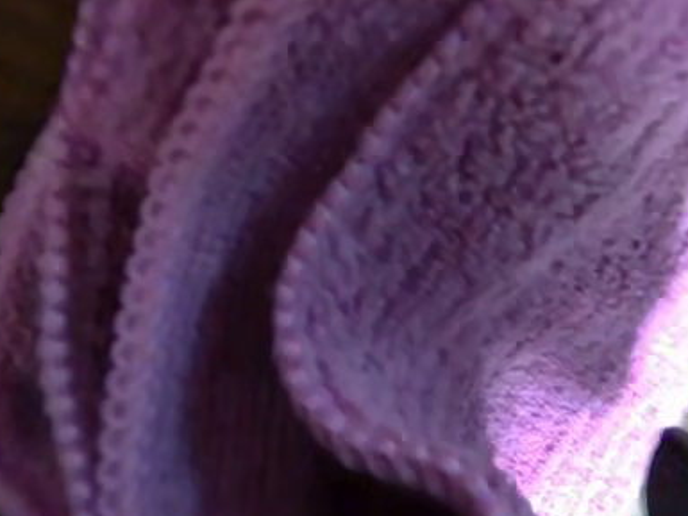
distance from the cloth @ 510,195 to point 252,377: 40 millimeters.
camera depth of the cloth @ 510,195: 75 millimeters.
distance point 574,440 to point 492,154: 64 millimeters.
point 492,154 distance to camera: 71 millimeters.
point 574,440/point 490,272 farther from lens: Point 574,440.
